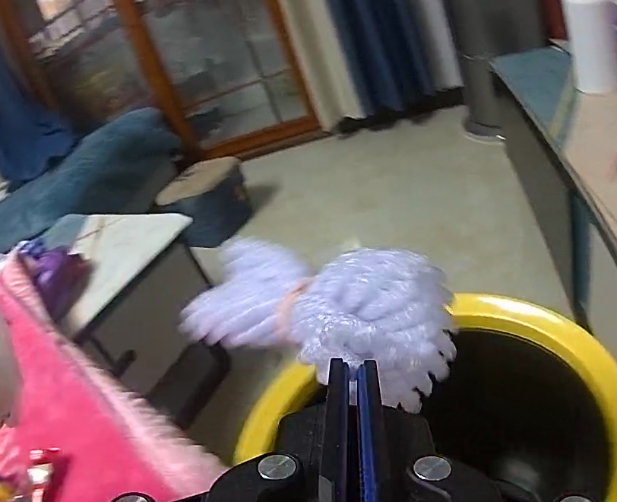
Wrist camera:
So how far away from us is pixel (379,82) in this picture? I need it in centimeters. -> roughly 192cm
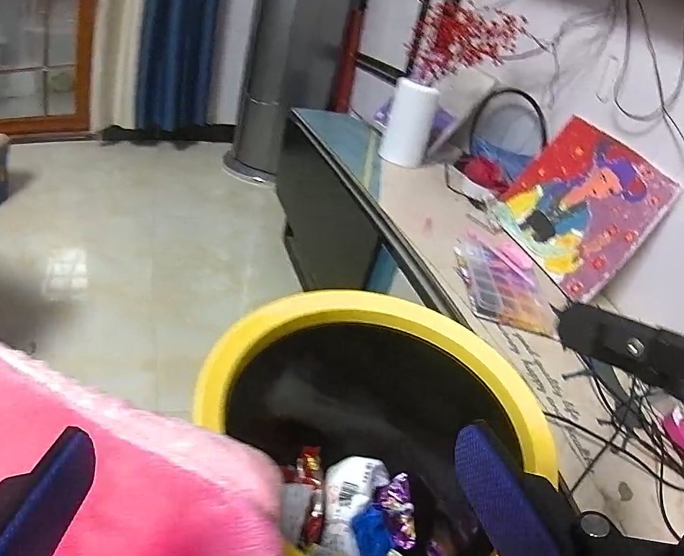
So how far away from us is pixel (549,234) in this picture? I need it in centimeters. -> roughly 77cm
